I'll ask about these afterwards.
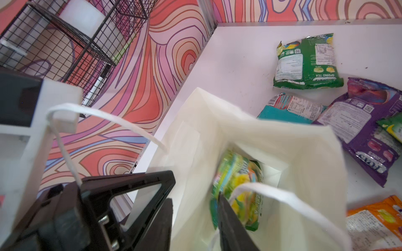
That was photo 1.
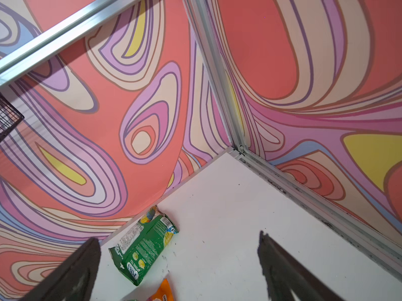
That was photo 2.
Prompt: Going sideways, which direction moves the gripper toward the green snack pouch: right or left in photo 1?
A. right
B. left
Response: A

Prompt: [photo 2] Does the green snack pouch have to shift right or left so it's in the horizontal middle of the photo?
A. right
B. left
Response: A

